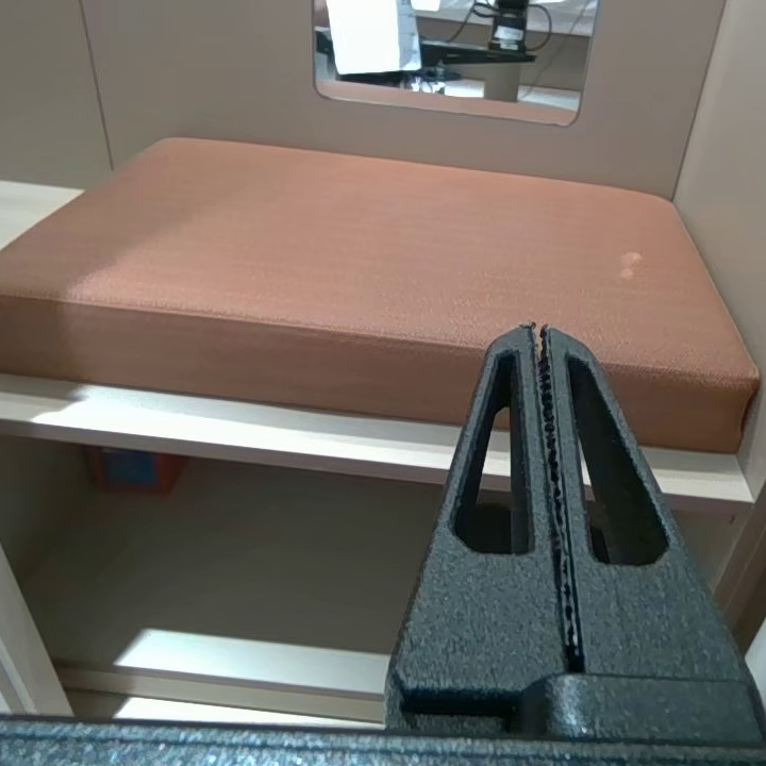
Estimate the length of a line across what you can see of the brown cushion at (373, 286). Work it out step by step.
Actual span: about 64.5 cm
Edge pixels: (11, 244), (735, 328)
Span in pixels = sqrt((735 - 11)^2 + (328 - 244)^2) = 729 px
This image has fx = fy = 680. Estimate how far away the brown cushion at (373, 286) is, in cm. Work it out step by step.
Depth = focal length * actual span / span in pixels = 680 * 64.5 / 729 = 60.2 cm
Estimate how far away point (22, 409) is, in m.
0.558
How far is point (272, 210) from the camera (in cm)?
70.3
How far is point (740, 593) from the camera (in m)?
0.616
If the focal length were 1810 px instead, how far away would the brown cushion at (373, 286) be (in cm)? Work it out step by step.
Depth = focal length * actual span / span in pixels = 1810 * 64.5 / 729 = 160.1 cm
